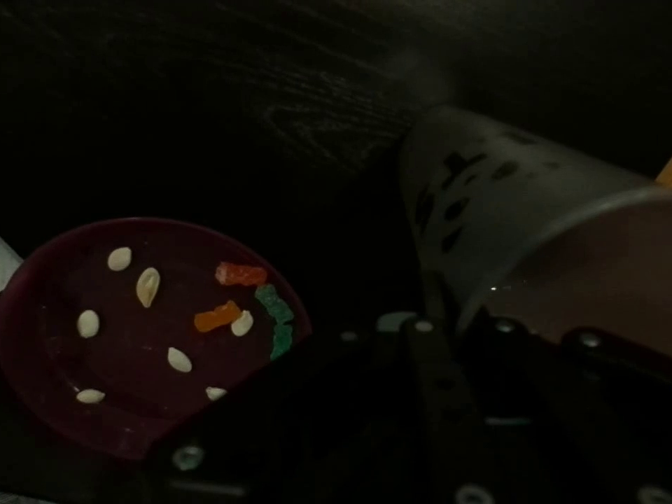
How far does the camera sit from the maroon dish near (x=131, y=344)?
Somewhere near 33.2 centimeters.
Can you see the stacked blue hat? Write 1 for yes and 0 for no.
0
